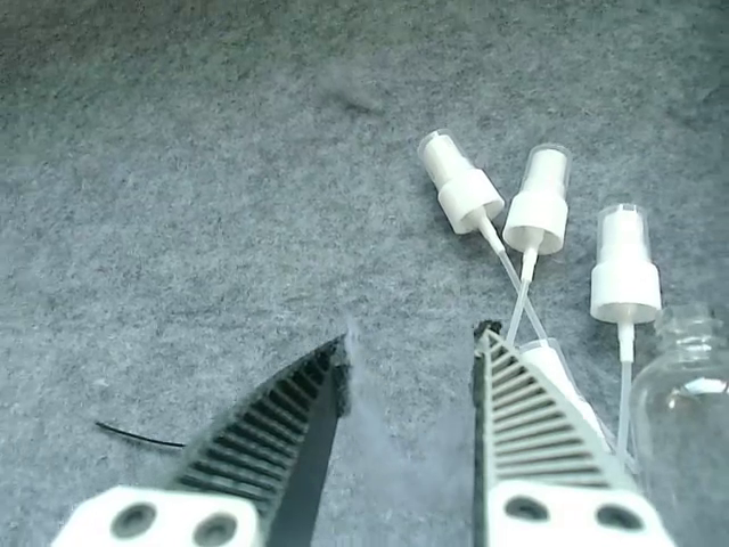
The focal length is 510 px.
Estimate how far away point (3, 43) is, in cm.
35.5
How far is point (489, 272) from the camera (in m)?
0.213
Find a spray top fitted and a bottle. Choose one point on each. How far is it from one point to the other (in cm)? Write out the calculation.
Spray top fitted: at (535, 227), depth ≈ 19.5 cm
Bottle: at (679, 399), depth ≈ 17.9 cm
Gap in the image plane ≈ 7.6 cm
Depth gap = 19.5 - 17.9 = 1.6 cm
Total distance = √(gap in the image plane² + depth gap²) = √(7.6² + 1.6²) = 7.8 cm
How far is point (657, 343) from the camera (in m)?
0.188
